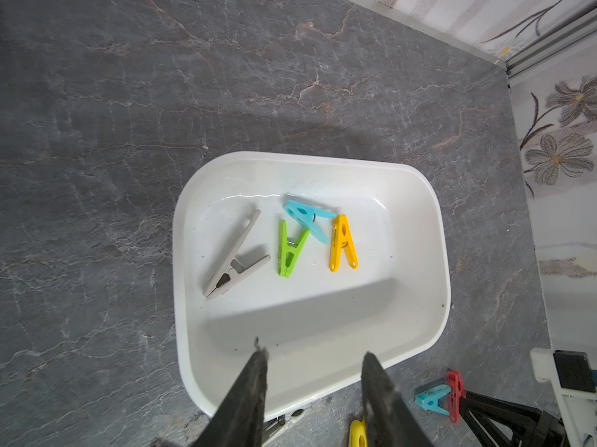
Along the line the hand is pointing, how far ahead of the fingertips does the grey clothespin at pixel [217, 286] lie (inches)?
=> About 3.7 inches
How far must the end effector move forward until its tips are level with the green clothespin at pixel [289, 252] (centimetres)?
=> About 13.5 centimetres
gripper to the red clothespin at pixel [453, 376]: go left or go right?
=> Right
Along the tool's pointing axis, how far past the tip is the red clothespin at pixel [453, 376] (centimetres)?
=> About 14.5 centimetres
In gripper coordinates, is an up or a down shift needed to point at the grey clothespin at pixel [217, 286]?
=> Down
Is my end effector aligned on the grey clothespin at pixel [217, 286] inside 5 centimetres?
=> No
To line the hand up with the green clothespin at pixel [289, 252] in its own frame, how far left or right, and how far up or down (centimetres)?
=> Left by 2.0 centimetres, down by 4.3 centimetres
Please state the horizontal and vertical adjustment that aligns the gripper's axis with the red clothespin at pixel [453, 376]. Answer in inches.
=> Right by 7.4 inches, down by 9.1 inches
